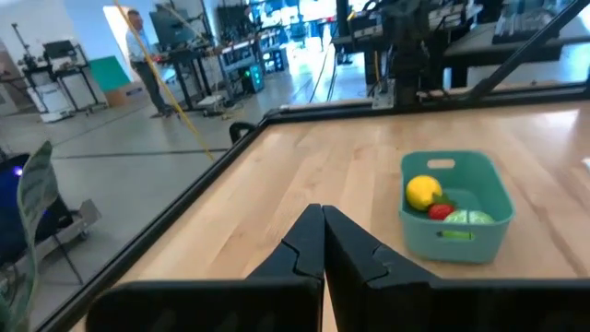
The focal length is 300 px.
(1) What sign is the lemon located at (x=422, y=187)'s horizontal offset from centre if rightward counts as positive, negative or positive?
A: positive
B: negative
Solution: A
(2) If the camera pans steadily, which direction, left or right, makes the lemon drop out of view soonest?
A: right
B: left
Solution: B
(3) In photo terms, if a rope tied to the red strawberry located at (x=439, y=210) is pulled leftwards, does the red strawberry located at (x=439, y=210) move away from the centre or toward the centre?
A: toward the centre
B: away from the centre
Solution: A
